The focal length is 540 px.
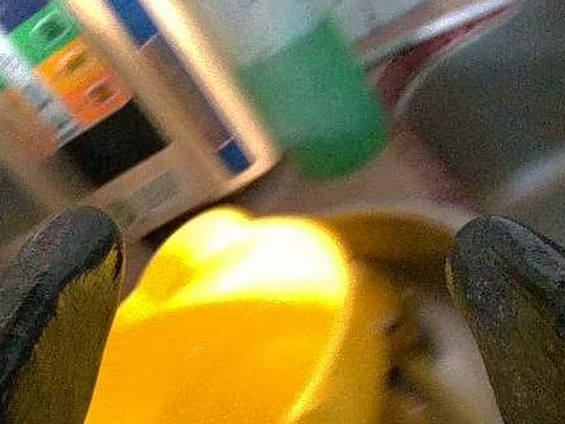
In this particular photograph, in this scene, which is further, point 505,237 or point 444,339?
point 444,339

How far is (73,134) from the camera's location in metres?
0.278

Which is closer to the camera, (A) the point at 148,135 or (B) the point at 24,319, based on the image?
(B) the point at 24,319

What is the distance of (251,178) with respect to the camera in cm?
30.7

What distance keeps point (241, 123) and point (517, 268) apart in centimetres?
22.2

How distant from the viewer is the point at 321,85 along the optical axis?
275mm

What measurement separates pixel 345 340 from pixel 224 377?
8.2 cm

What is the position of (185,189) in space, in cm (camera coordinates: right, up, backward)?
(-5.7, 1.3, -30.4)

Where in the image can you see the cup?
[251, 369]

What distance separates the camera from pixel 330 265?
0.168m

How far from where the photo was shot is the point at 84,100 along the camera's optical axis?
0.269m

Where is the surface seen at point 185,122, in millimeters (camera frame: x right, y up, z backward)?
(-53, 49, -283)

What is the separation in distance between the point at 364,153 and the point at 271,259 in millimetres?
128

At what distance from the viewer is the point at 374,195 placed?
0.898 ft

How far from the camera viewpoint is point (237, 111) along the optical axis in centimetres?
28.5

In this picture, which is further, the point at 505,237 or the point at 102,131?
the point at 102,131

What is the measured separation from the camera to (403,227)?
0.664ft
